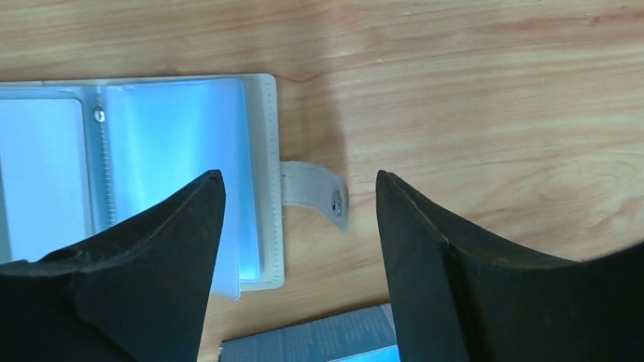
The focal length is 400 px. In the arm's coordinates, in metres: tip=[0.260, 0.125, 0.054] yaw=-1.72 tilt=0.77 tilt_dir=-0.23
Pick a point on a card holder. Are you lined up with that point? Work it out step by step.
Card holder: at (47, 157)
Where the gripper would land if lowered vertically: (281, 164)
Gap right in the picture ≈ -0.102 m
Gap up in the picture ≈ 0.007 m
Picture right, in the arm's axes = (cos(yaw), sin(yaw)) = (cos(-1.72), sin(-1.72)) = (-0.149, -0.989)
Picture up, in the arm's axes = (-sin(yaw), cos(yaw)) = (0.989, -0.149)
Move = gap right * picture right + gap up * picture up = -0.102 * (-0.149, -0.989) + 0.007 * (0.989, -0.149) = (0.022, 0.100) m
Target = tip + move = (0.260, 0.125) + (0.022, 0.100) = (0.282, 0.225) m
Distance to move = sqrt(0.022^2 + 0.100^2) = 0.102 m
Lined up (within 0.02 m)? 0.102 >= 0.02, so no
